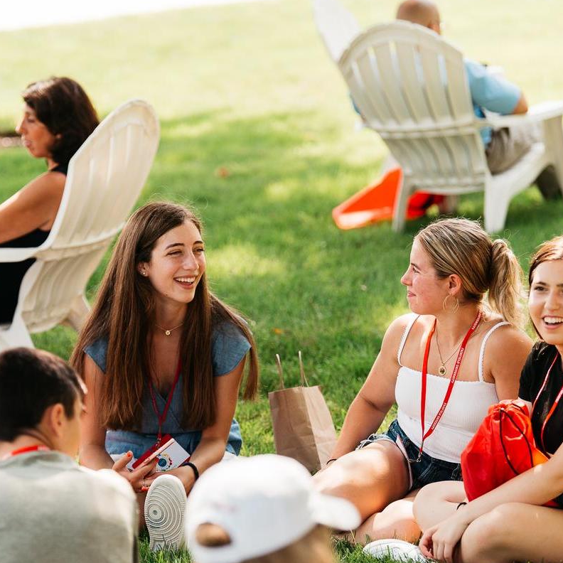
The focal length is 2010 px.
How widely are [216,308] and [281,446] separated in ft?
1.99

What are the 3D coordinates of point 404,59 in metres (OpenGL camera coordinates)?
(0.82, 1.49, -13.46)

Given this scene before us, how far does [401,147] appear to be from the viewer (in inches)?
573

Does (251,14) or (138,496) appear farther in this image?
(251,14)

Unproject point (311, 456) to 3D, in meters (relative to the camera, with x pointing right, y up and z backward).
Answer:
(0.12, -0.69, -7.91)

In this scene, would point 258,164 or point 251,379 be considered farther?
point 258,164

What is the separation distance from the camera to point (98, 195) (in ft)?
33.6

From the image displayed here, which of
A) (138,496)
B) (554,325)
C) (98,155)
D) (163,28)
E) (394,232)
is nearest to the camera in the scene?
(554,325)

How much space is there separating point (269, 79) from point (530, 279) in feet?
87.7

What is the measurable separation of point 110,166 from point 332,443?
2.79 metres

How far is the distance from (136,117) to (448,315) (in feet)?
12.2

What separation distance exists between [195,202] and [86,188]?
7843 mm

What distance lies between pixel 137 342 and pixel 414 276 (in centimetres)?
115

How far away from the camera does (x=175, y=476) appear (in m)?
7.13

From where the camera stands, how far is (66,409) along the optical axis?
458 centimetres

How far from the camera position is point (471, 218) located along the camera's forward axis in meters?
14.9

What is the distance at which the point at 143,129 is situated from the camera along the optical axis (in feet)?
35.3

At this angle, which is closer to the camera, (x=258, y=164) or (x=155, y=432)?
(x=155, y=432)

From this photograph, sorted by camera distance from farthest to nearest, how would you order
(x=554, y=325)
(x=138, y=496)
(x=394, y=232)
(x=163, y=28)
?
(x=163, y=28), (x=394, y=232), (x=138, y=496), (x=554, y=325)

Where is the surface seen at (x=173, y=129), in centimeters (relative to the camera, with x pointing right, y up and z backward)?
(-142, 200, -2642)

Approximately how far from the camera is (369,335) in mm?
10870

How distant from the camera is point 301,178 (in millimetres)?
19053

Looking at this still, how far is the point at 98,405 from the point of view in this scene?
25.3 feet
